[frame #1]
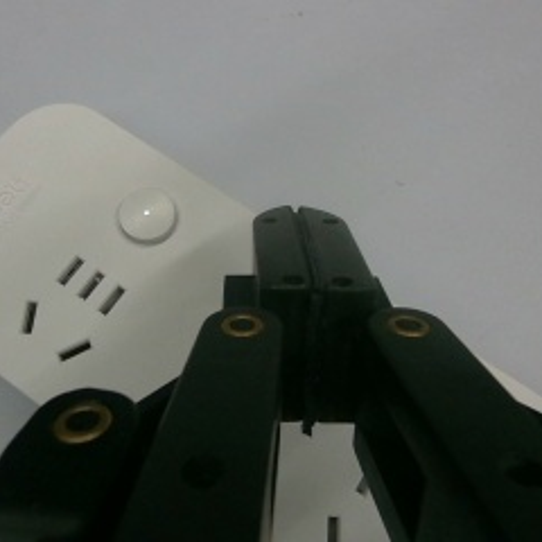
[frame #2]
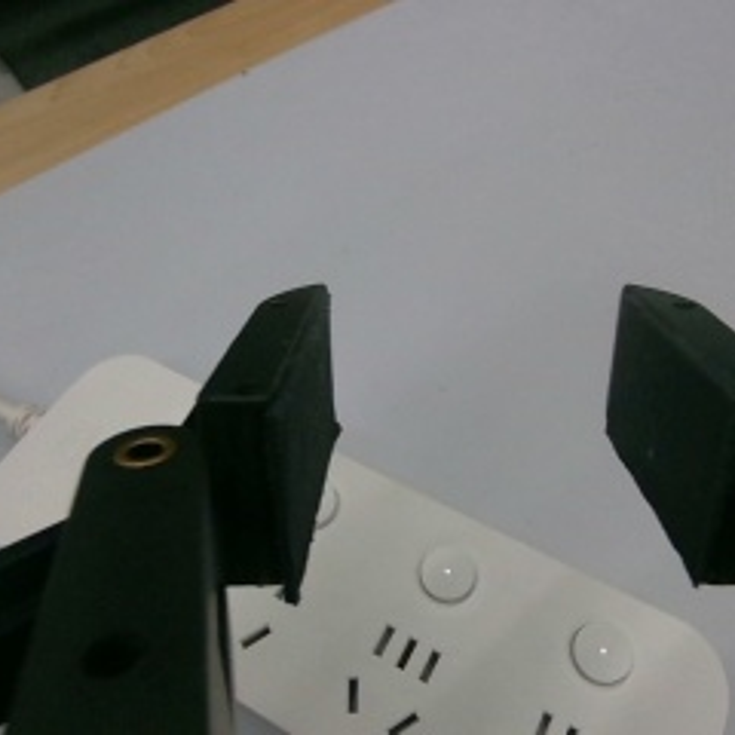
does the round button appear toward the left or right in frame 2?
right
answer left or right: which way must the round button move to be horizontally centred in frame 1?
right
